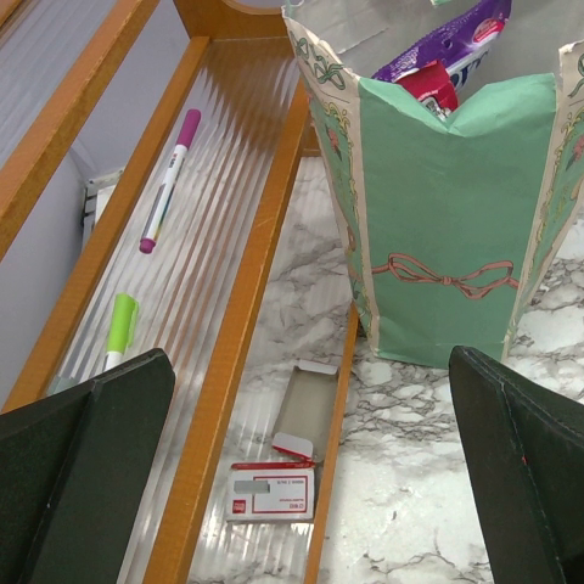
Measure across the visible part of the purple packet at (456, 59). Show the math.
Physical span: about 3.8 cm
Edges: (435, 30), (469, 76)
Span in the image = sqrt((469 - 435)^2 + (76 - 30)^2) = 57 px
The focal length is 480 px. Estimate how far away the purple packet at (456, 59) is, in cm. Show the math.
Depth = focal length * physical span / span in the image = 480 * 3.8 / 57 = 32.0 cm
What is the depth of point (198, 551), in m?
0.37
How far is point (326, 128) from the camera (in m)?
0.29
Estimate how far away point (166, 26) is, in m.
0.50
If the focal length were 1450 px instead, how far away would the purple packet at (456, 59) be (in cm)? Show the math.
Depth = focal length * physical span / span in the image = 1450 * 3.8 / 57 = 96.7 cm
